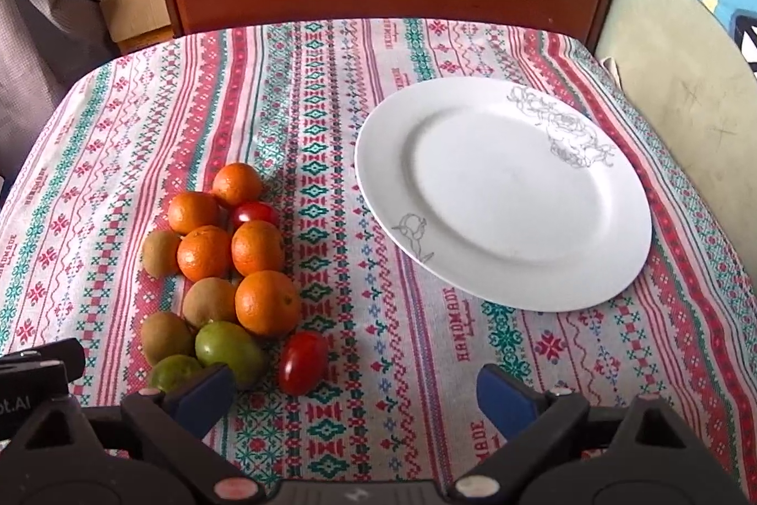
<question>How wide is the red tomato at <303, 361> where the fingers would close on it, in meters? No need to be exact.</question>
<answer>Roughly 0.02 m.</answer>
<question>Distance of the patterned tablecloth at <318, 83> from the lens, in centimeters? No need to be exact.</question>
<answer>Roughly 30 cm.</answer>
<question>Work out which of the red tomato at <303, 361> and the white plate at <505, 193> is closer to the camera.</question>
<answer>The red tomato, it seems.</answer>
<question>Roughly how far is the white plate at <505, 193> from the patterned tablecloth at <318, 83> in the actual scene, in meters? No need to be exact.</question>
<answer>Looks like 0.17 m.</answer>
